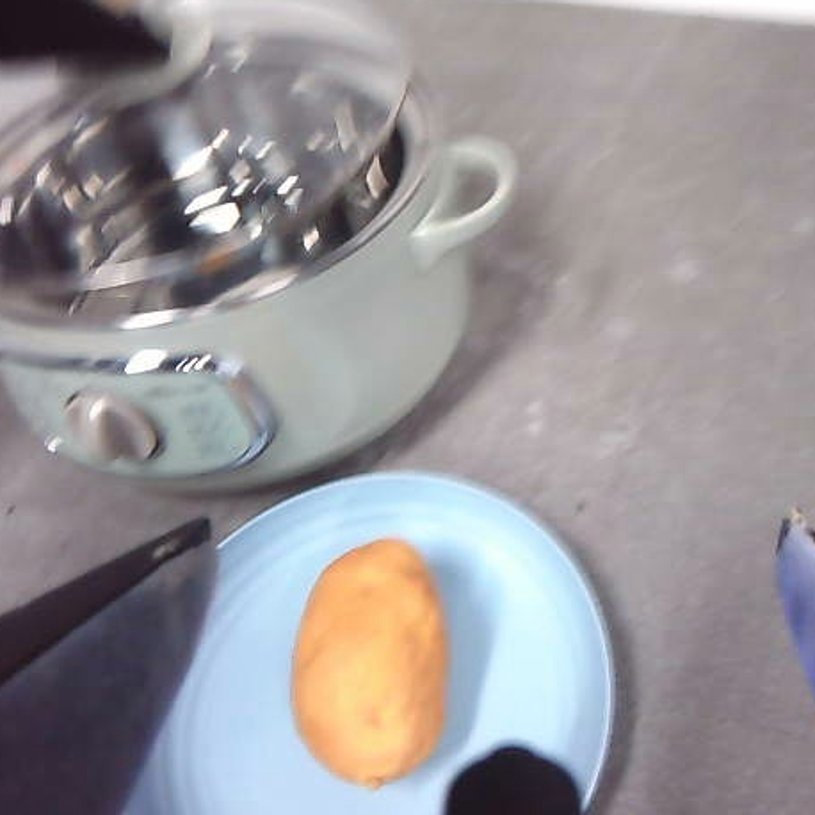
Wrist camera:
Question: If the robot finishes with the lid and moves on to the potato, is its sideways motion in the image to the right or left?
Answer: right

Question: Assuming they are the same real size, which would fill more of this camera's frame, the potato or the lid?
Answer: the potato

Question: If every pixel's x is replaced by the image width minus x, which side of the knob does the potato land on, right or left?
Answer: left

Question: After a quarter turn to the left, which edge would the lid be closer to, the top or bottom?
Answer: bottom

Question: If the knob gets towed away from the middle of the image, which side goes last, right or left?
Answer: right

